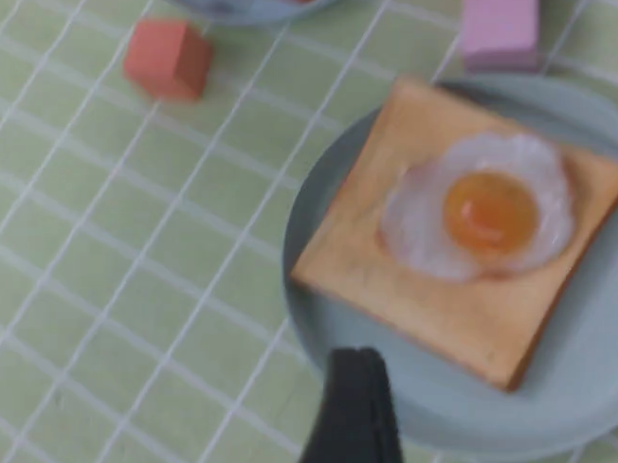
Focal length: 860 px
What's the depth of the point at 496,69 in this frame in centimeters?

~43.4cm

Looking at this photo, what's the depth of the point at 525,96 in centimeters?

~42.5cm

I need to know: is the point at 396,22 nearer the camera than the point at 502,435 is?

no

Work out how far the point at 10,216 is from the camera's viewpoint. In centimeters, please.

~51.7cm

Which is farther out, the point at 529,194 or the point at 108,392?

the point at 108,392

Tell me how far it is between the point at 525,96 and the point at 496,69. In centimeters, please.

~2.1cm

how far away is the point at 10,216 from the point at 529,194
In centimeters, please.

~30.8cm

